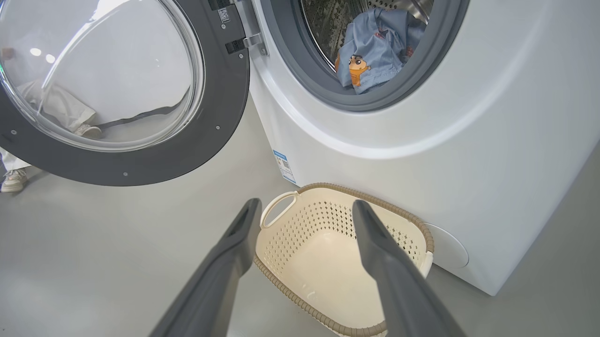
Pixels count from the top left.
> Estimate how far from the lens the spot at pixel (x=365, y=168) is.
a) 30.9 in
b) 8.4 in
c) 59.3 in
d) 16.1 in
d
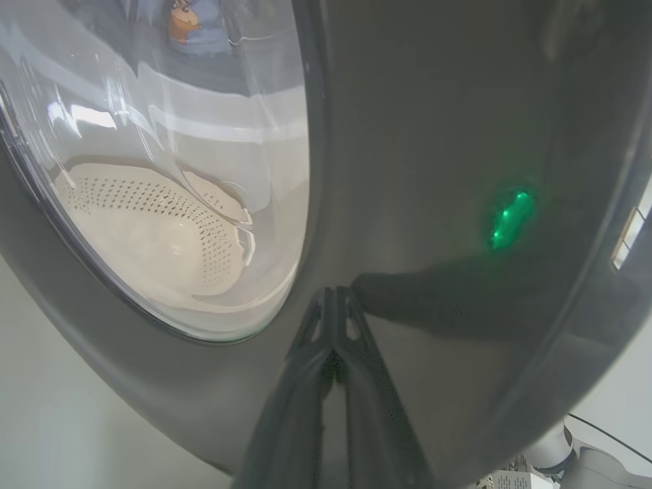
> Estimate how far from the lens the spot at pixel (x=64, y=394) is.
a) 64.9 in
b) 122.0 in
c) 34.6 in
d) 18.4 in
d
